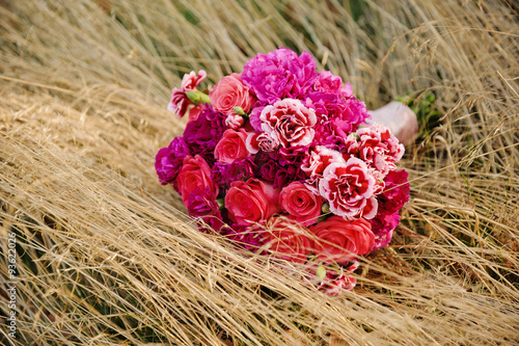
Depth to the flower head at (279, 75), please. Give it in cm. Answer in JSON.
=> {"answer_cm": 51.2}
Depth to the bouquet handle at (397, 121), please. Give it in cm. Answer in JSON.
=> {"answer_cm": 67.4}
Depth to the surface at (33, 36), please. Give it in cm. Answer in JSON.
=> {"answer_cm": 92.7}
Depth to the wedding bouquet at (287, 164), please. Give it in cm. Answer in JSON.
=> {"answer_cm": 50.2}
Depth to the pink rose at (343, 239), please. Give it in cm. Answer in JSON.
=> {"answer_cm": 49.4}
